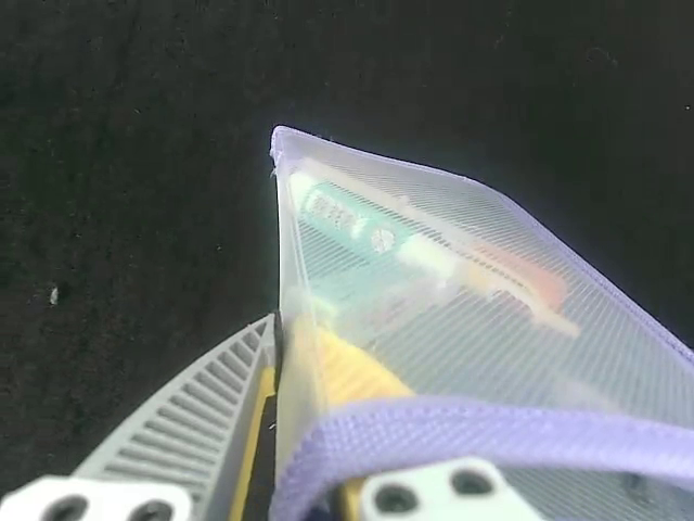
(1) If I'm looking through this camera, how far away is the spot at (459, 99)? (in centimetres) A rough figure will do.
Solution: 36 centimeters
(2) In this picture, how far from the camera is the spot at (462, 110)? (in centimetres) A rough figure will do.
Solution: 36 centimeters
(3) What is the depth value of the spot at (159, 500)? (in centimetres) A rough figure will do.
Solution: 7 centimeters
